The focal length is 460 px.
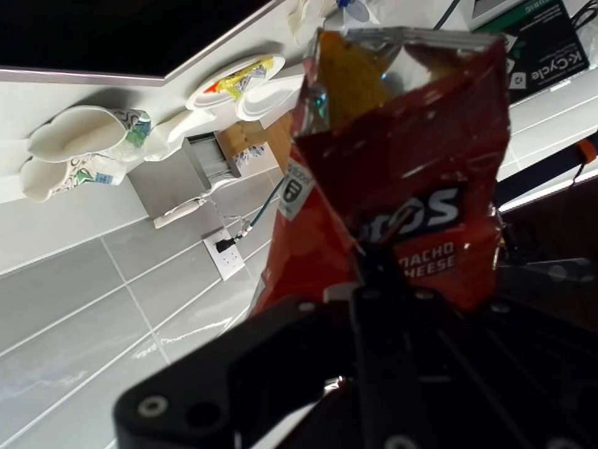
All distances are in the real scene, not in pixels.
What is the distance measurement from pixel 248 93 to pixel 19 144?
0.325m

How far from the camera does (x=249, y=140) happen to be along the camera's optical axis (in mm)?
973

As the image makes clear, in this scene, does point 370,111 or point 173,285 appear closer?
point 370,111

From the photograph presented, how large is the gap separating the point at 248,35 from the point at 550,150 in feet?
4.948

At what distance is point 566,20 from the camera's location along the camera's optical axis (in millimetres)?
1343

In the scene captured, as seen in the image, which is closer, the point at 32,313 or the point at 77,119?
the point at 77,119

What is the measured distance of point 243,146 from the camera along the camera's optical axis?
969 mm

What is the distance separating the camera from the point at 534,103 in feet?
5.367

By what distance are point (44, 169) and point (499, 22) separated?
4.477ft

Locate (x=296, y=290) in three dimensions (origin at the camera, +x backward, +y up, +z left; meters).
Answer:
(-0.161, -0.023, 0.001)

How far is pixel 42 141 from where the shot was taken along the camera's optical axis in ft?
1.558

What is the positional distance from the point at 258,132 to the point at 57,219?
0.444m

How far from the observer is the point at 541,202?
1526 millimetres

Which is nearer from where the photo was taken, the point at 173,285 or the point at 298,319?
the point at 298,319

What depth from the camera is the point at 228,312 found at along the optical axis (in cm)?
113.3

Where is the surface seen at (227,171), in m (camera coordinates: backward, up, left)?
(-0.954, 0.110, 0.151)

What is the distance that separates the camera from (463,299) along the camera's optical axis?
0.165m

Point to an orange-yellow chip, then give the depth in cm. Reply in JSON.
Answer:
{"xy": [351, 82], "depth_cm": 14.1}
